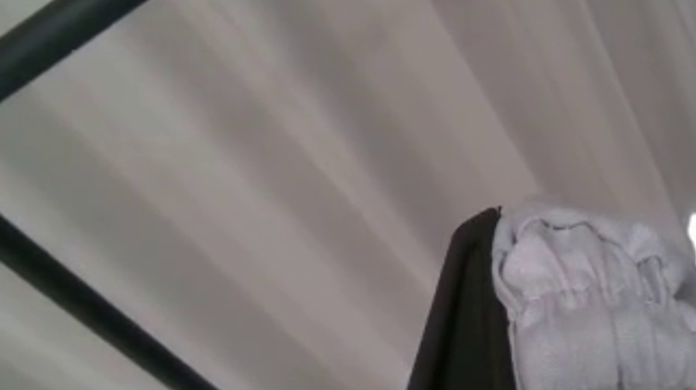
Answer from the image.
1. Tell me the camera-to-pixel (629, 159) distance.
49.9 inches
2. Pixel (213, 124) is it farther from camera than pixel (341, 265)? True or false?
False
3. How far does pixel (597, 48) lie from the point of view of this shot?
45.5 inches
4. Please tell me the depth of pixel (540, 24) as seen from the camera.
44.5 inches
